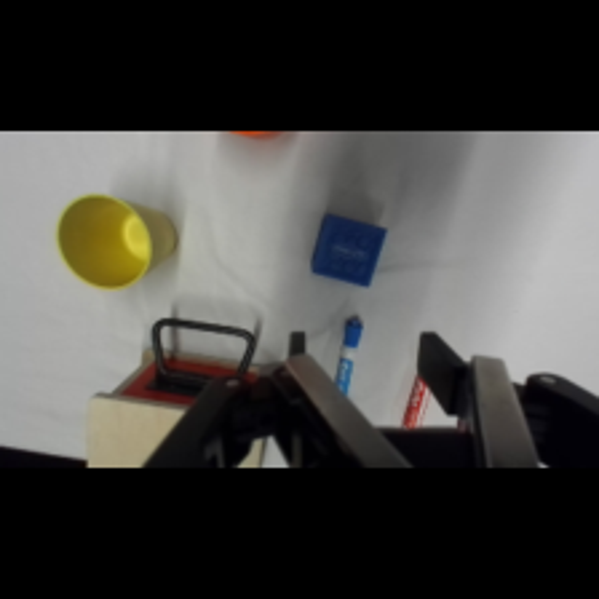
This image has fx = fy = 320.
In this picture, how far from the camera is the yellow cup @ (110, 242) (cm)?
32.1 centimetres
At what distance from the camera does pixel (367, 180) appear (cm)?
31.8 centimetres
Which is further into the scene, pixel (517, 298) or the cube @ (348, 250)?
Pixel (517, 298)
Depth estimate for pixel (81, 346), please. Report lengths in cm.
37.6 centimetres
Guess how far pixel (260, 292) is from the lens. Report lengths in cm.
35.1 centimetres
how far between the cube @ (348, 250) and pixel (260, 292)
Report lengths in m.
0.115 metres
